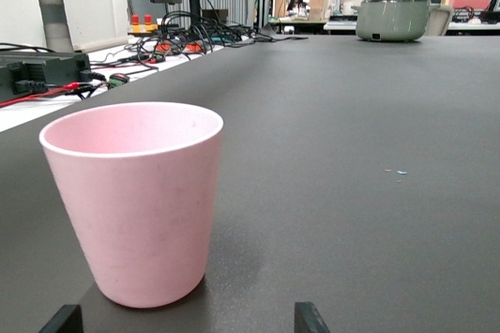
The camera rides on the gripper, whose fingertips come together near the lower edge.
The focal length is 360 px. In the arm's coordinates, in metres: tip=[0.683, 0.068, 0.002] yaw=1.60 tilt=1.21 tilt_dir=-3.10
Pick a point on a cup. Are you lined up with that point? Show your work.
Cup: pixel (136, 202)
Going straight down, the gripper lands at: (191, 329)
Offset right in the image: about -0.015 m
Offset up in the image: about -0.001 m
Image right, in the arm's axes = (cos(yaw), sin(yaw)) = (cos(1.60), sin(1.60)) = (-0.029, 1.000)
Image up, in the arm's axes = (-sin(yaw), cos(yaw)) = (-1.000, -0.029)
Move = offset right * image right + offset up * image up = -0.015 * (-0.029, 1.000) + (-0.001) * (-1.000, -0.029) = (0.001, -0.015) m
Goal = tip + move = (0.683, 0.068) + (0.001, -0.015) = (0.684, 0.053) m
Length of the move = sqrt(0.001^2 + (-0.015)^2) = 0.015 m
Lined up (within 0.02 m)? 0.015 < 0.02, so yes
